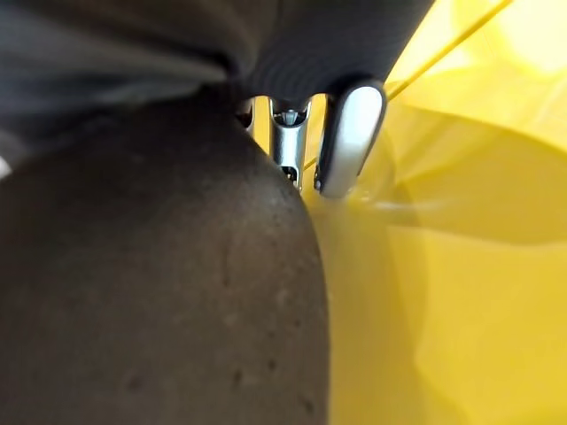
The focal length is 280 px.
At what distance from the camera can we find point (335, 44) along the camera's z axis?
63 mm

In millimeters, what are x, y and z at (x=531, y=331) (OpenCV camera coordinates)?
(89, 36, 94)

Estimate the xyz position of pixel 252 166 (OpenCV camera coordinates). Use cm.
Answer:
(-0.4, -1.5, 6.8)

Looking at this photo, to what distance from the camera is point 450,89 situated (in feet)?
0.444

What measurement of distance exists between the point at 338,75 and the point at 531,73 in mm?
108

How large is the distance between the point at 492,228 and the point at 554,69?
7.2cm

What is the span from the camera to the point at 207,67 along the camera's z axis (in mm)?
56

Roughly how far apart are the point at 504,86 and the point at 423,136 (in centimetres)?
3.7

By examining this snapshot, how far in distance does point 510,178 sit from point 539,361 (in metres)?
0.070

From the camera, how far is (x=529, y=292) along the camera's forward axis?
0.099m

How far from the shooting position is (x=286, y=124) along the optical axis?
108 mm

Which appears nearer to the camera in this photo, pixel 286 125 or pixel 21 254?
pixel 21 254

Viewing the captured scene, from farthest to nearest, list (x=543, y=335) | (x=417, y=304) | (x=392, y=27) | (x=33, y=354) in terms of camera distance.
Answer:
(x=417, y=304) > (x=543, y=335) > (x=392, y=27) > (x=33, y=354)

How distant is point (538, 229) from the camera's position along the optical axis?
10.4 centimetres

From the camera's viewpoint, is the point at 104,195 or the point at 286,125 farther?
the point at 286,125

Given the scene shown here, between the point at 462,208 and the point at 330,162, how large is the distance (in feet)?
0.220

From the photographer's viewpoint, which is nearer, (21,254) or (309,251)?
(21,254)

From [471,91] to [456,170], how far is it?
39 mm

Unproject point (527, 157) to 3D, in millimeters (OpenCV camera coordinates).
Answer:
(105, -28, 114)

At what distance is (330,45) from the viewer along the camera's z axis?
63mm

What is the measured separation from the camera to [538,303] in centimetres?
9.6

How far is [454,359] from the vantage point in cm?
10.5

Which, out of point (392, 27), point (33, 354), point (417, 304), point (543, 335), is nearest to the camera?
point (33, 354)
